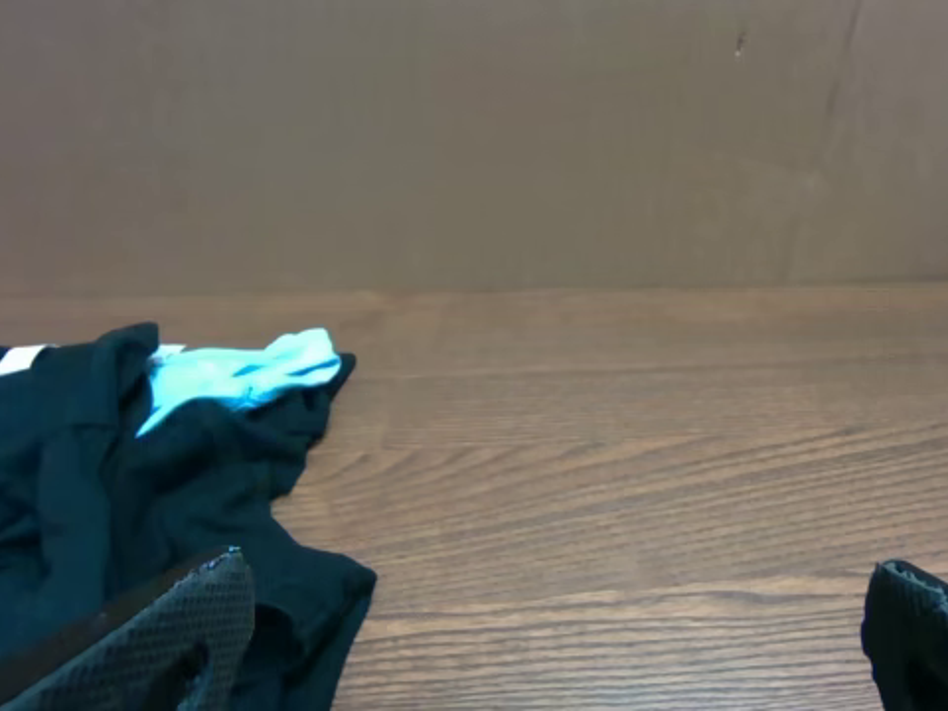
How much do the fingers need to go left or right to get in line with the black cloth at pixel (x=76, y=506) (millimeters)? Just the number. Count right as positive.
-215
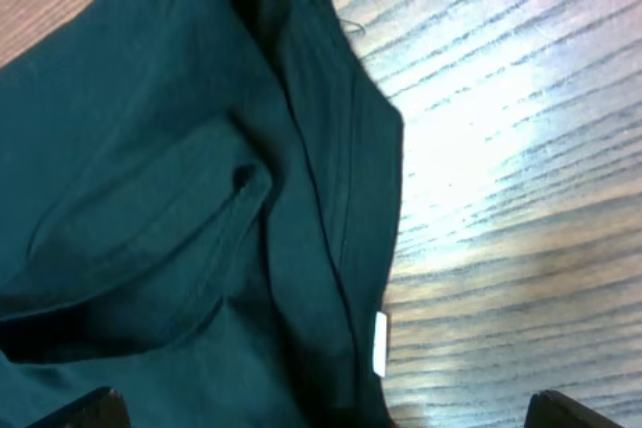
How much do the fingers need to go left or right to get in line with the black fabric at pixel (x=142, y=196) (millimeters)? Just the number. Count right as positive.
-85
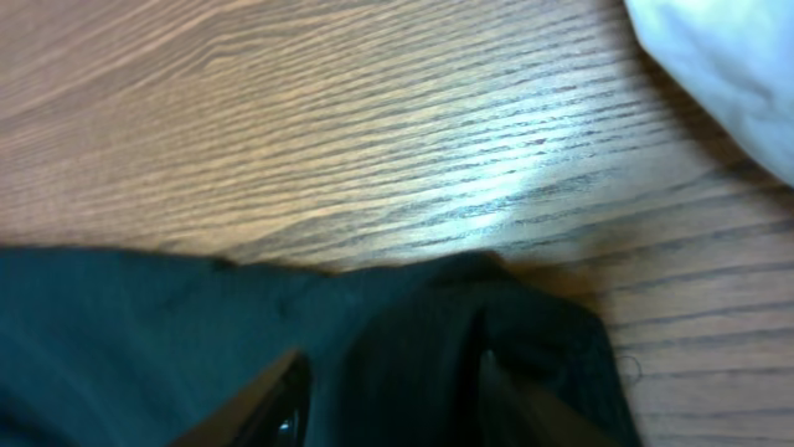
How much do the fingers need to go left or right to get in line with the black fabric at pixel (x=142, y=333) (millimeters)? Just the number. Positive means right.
-133
